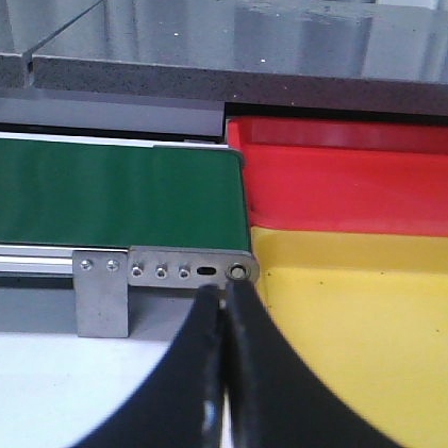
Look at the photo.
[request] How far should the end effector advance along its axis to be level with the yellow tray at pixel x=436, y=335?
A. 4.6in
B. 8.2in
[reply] B.
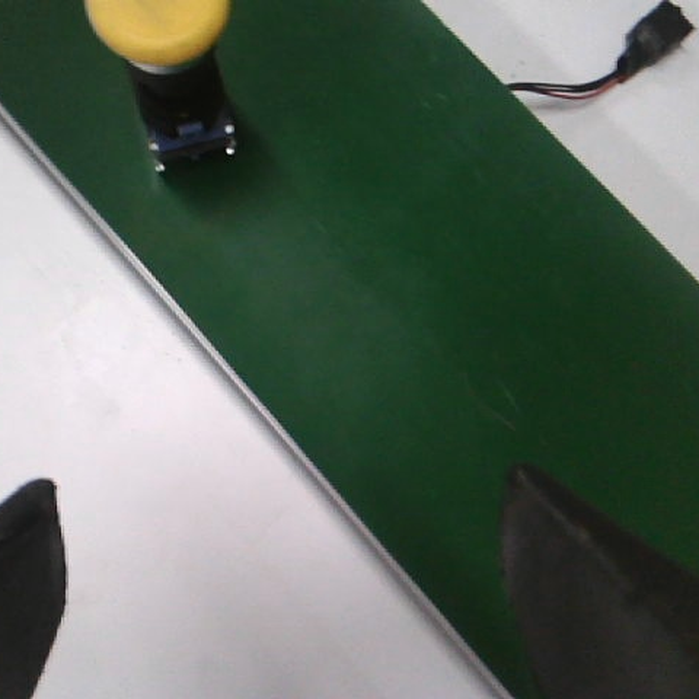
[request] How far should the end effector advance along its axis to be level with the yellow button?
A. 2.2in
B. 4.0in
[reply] B.
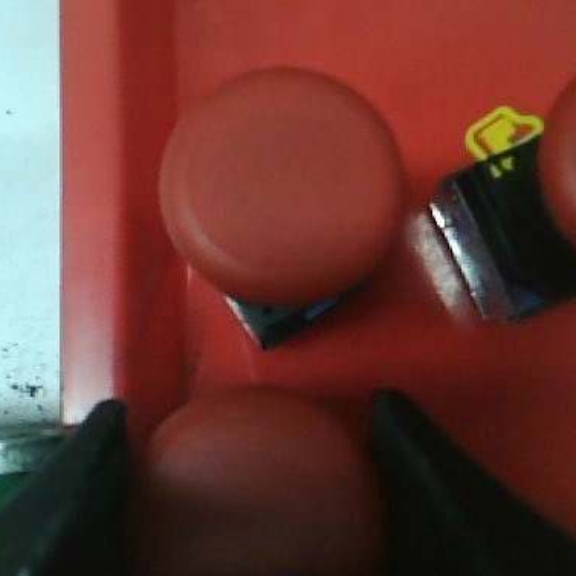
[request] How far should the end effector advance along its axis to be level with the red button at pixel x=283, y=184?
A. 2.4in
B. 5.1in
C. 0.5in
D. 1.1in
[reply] C.
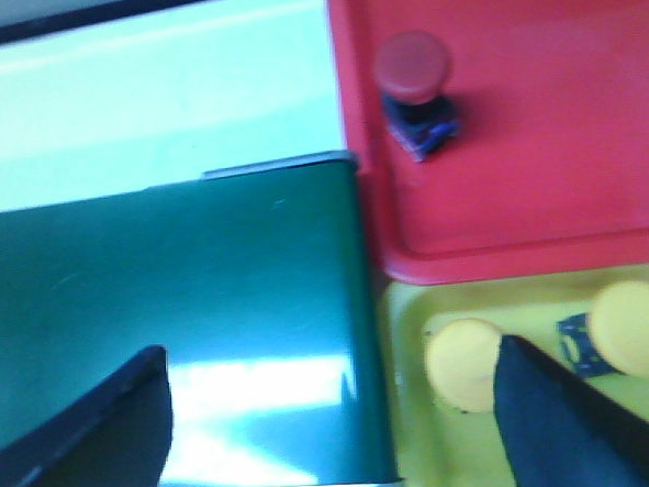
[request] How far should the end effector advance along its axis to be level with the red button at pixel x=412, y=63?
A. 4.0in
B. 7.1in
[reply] B.
